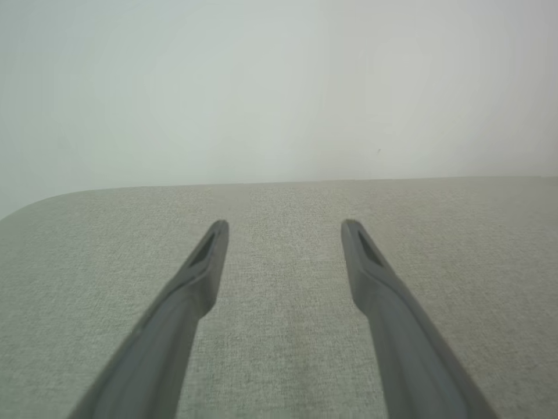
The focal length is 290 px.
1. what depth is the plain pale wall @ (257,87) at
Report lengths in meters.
The camera is 0.499 m from the plain pale wall @ (257,87).
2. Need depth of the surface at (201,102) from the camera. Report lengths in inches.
19.7 in from the camera.
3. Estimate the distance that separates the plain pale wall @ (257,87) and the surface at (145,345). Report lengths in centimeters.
I'd say 50.1 cm.
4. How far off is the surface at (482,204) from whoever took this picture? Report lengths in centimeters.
Roughly 34.2 cm.
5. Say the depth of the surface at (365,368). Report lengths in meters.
It's roughly 0.163 m from the lens.
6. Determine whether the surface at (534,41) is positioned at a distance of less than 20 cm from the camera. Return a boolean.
false
